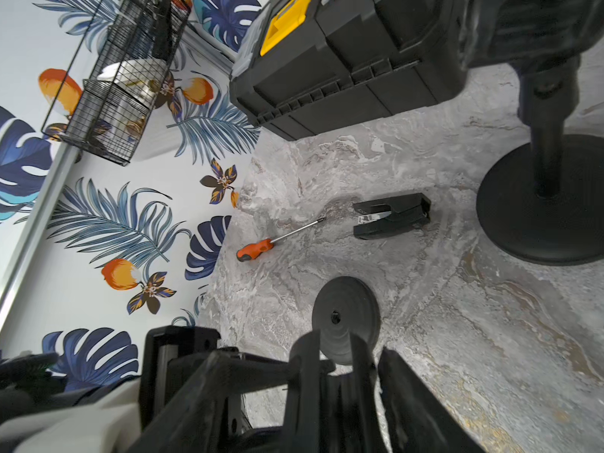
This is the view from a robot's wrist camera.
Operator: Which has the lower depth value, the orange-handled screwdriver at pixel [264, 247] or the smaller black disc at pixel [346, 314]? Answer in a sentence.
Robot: Between the orange-handled screwdriver at pixel [264, 247] and the smaller black disc at pixel [346, 314], the one more in the foreground is the smaller black disc.
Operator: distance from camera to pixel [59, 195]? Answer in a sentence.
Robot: Pixel [59, 195] has a depth from the camera of 560 mm.
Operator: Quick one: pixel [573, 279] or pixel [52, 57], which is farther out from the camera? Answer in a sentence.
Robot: In this photo, of pixel [52, 57] and pixel [573, 279], the more distant one is pixel [52, 57].
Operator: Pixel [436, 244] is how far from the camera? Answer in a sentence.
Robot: From the lens, pixel [436, 244] is about 302 mm away.
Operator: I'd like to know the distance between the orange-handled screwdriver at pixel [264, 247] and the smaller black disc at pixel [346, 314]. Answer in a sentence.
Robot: The Euclidean distance from the orange-handled screwdriver at pixel [264, 247] to the smaller black disc at pixel [346, 314] measures 260 mm.
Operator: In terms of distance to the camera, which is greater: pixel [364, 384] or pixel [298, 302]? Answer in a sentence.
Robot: Out of pixel [364, 384] and pixel [298, 302], the one further from the camera is pixel [298, 302].
